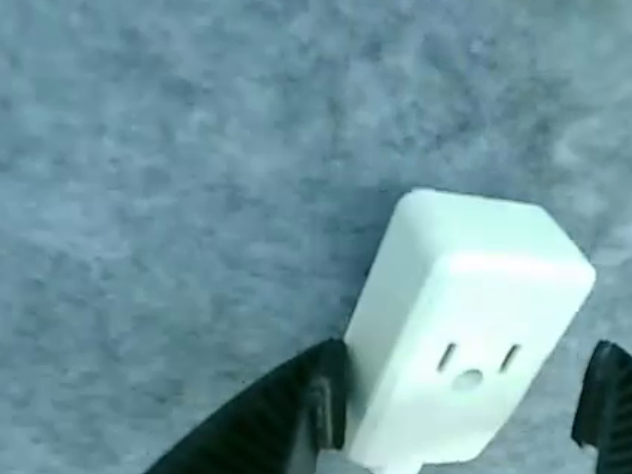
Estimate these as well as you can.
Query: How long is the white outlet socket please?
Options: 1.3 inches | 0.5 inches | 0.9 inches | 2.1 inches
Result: 2.1 inches
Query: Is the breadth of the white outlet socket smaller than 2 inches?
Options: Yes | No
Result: Yes
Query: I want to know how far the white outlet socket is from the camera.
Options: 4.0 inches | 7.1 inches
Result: 4.0 inches
